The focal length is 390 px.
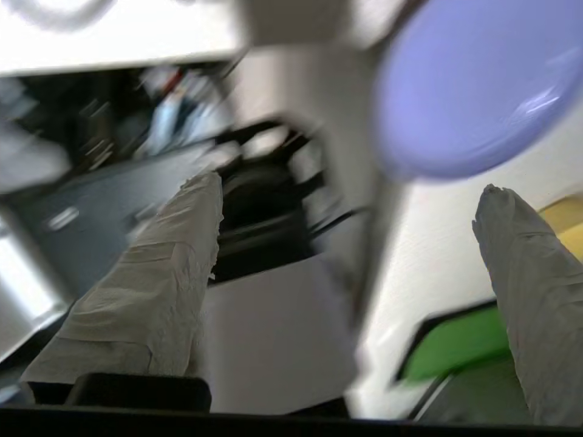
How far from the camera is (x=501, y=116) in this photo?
1.156 ft

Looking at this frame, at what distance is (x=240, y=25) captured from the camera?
26.4 centimetres

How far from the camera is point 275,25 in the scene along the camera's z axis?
0.268 metres

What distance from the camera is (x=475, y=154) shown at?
365 mm

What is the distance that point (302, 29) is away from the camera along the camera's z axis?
27.4 centimetres

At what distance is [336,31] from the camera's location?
0.283 meters

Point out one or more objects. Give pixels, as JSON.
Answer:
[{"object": "flat round lavender plate", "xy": [483, 84]}]
